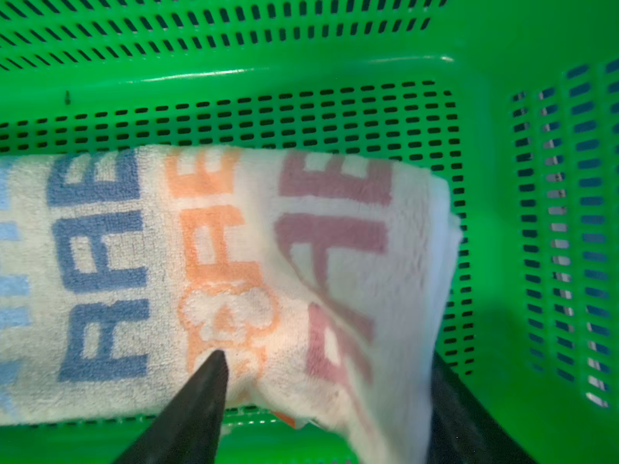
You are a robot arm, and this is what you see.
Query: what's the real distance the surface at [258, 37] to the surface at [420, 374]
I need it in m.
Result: about 0.148 meters
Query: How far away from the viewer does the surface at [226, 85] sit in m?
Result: about 0.138 meters
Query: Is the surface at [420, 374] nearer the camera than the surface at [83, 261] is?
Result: yes
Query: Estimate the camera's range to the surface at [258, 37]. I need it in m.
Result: about 0.119 meters
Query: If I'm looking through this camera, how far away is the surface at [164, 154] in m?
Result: about 0.119 meters
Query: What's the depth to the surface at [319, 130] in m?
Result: about 0.139 meters
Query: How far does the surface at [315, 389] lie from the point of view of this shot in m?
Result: about 0.122 meters
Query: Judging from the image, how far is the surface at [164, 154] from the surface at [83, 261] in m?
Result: about 0.061 meters
